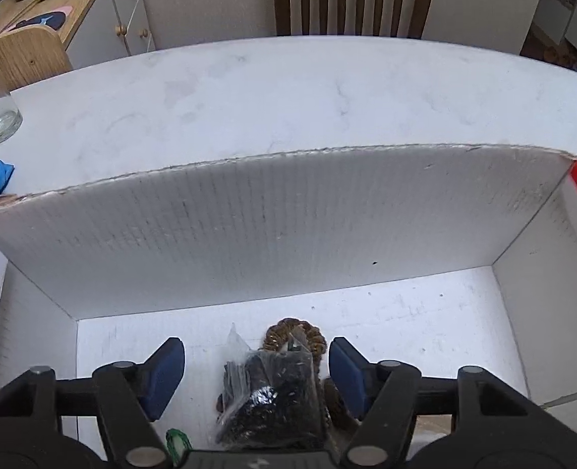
80 millimetres — is the white cardboard box located at (262, 227) closer than that to the camera? True or false? Write unknown for anything that's not in the picture.
Answer:
False
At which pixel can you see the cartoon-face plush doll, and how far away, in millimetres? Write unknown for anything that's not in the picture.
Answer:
unknown
The surface at (366, 223) from the surface at (73, 277), distance?
Answer:
143 millimetres
What distance separates the surface at (445, 295) from the camera?
Answer:
220 millimetres
